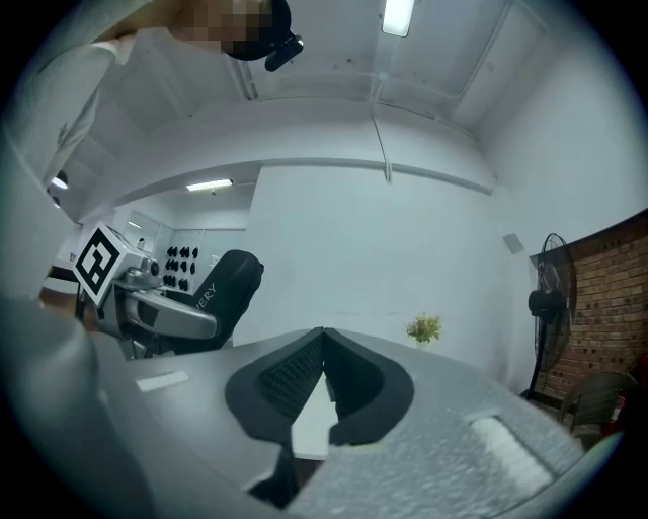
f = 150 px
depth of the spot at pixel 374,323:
83 centimeters.
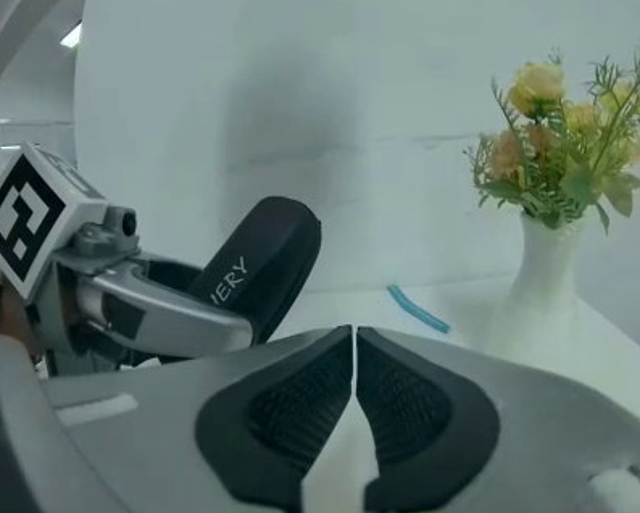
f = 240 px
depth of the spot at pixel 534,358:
17 centimeters.
